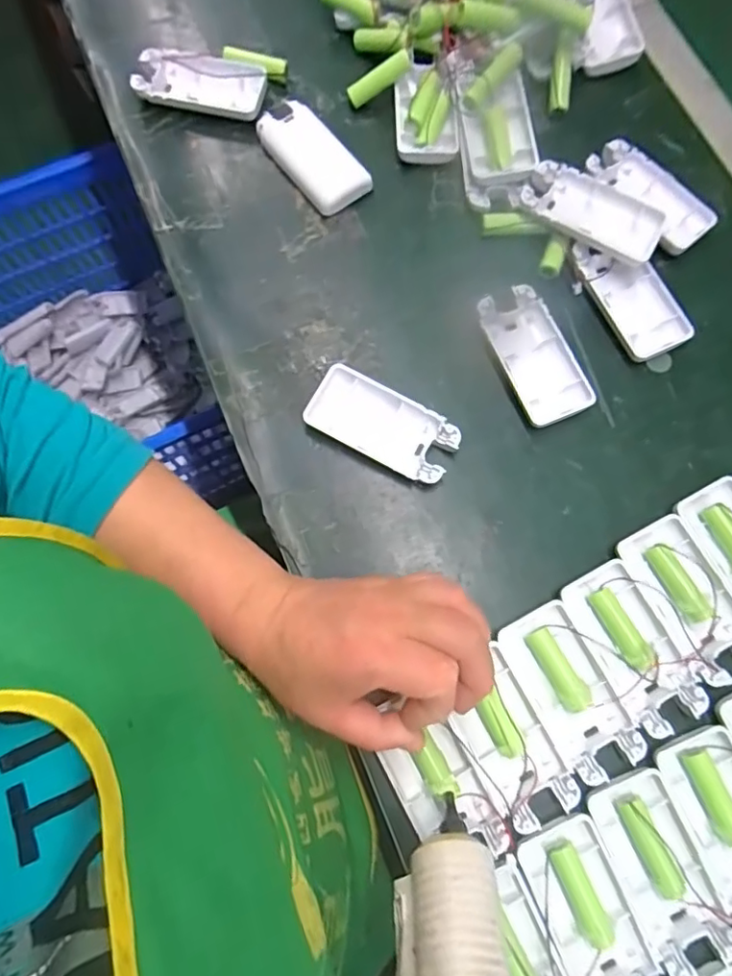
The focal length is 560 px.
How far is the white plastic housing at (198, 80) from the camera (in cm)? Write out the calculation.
Endpoints: (131, 74), (264, 99)
True size: about 9.8 cm
Apparent size = sqrt((264 - 131)^2 + (99 - 74)^2) = 135 px
Depth = focal length * true size / apparent size = 560 * 9.8 / 135 = 40.7 cm
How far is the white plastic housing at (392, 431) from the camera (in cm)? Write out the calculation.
Endpoints: (310, 399), (445, 470)
True size: about 9.7 cm
Apparent size = sqrt((445 - 310)^2 + (470 - 399)^2) = 153 px
Depth = focal length * true size / apparent size = 560 * 9.7 / 153 = 35.5 cm
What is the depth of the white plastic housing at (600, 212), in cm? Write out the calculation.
Endpoints: (526, 180), (656, 246)
True size: about 9.8 cm
Apparent size = sqrt((656 - 526)^2 + (246 - 180)^2) = 146 px
Depth = focal length * true size / apparent size = 560 * 9.8 / 146 = 37.6 cm
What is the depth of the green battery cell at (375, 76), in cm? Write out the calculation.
Endpoints: (349, 102), (411, 56)
True size: about 5.5 cm
Apparent size = sqrt((411 - 349)^2 + (102 - 56)^2) = 77 px
Depth = focal length * true size / apparent size = 560 * 5.5 / 77 = 40.0 cm
